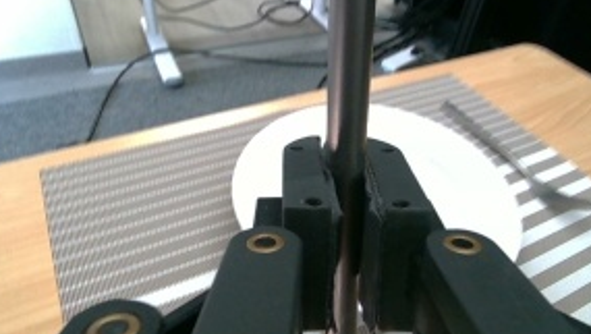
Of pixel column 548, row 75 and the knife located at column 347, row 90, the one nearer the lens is the knife located at column 347, row 90.
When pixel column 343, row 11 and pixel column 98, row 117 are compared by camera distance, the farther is pixel column 98, row 117.
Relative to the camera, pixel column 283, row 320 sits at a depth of 2.3 inches.
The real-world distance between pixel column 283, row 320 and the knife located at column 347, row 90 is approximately 1.9 inches.
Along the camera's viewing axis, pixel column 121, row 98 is 62.8 inches out.
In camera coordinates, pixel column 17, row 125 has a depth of 56.7 inches.
